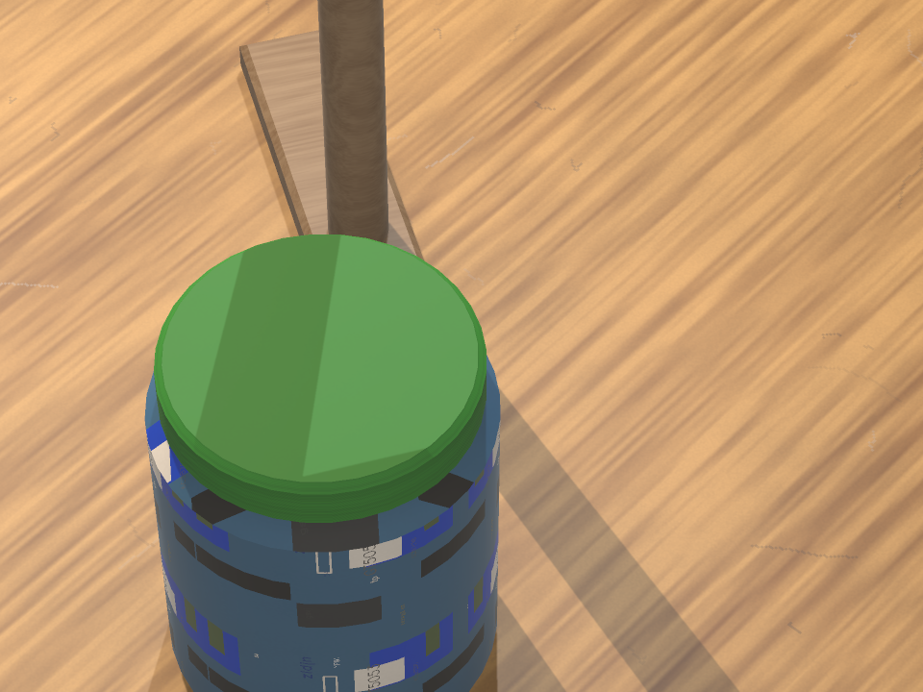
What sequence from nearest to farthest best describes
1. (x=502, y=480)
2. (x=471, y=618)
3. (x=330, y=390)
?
(x=330, y=390) → (x=471, y=618) → (x=502, y=480)

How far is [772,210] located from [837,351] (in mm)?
54

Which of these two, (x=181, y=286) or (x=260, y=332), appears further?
(x=181, y=286)

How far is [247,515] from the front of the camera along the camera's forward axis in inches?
30.72

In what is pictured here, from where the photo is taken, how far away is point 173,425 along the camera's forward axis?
0.779 metres

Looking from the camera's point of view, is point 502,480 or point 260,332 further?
point 502,480

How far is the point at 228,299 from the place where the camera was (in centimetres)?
80.0

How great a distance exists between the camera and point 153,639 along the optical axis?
2.873 ft

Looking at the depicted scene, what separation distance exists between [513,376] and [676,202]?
8.0cm

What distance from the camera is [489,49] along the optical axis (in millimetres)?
1008

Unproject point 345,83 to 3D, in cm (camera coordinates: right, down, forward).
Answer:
(-3.1, -6.9, 89.0)

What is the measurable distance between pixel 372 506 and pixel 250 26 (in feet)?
0.912

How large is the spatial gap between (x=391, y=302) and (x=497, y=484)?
5.4cm

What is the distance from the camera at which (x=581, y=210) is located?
968mm

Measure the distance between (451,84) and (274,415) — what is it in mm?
243

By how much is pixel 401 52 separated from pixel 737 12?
0.103m

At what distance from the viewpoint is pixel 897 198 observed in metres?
0.971

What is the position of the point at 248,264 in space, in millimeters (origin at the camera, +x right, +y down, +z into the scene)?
(-51, -19, 807)

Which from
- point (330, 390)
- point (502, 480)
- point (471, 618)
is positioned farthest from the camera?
point (502, 480)

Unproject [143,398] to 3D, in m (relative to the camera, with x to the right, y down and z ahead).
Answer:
(-0.087, 0.014, 0.925)

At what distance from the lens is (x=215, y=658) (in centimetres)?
83.2

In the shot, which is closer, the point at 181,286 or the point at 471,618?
the point at 471,618

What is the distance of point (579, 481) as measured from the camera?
0.908 metres
